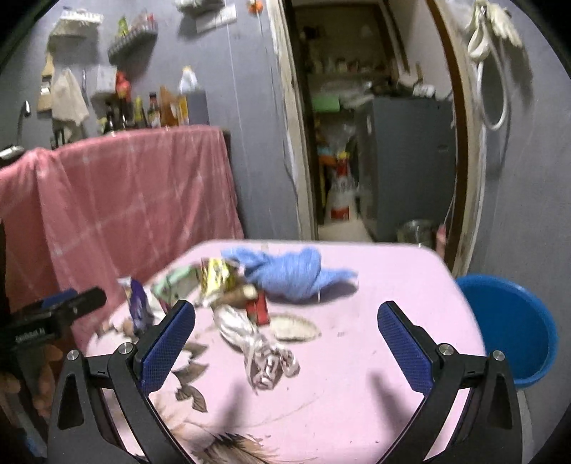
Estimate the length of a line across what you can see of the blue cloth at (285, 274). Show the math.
Real span ≈ 13.7 cm
Edges: (243, 275), (357, 273)
Span in the image = sqrt((357 - 243)^2 + (275 - 273)^2) = 114 px
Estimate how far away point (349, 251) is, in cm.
33.1
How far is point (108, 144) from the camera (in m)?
0.254
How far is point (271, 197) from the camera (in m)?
0.789
